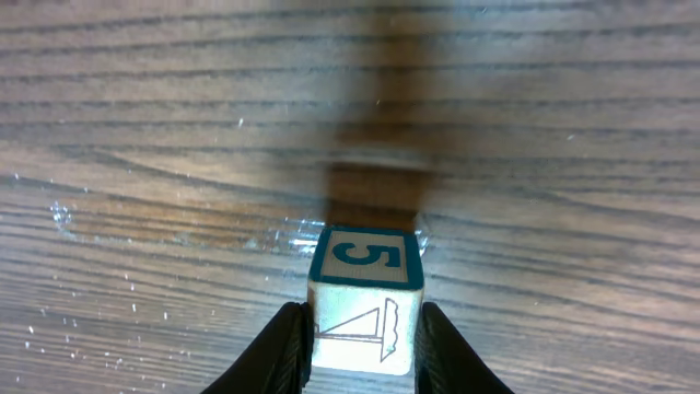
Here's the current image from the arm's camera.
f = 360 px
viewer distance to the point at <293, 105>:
0.10 meters
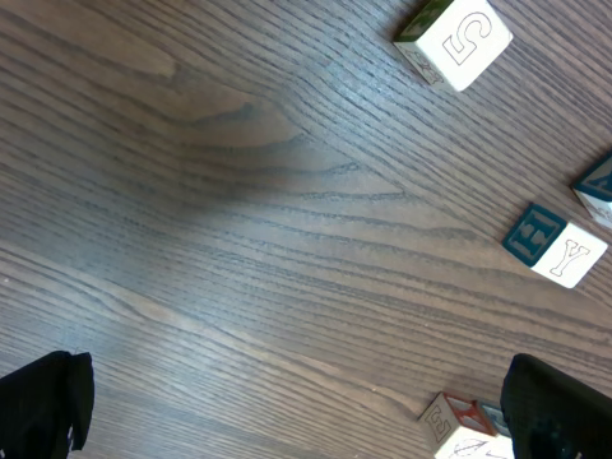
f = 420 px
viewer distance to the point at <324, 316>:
0.25 meters
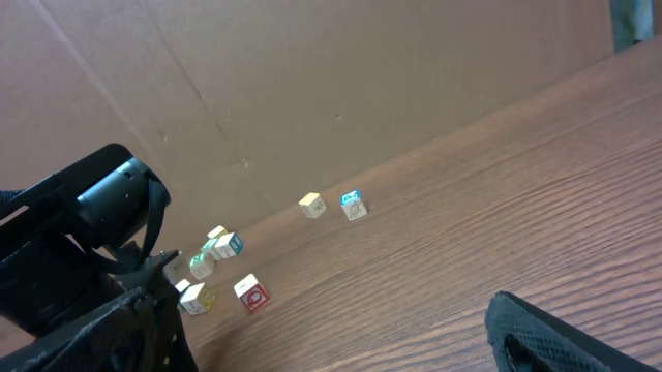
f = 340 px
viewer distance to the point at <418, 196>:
0.47 meters
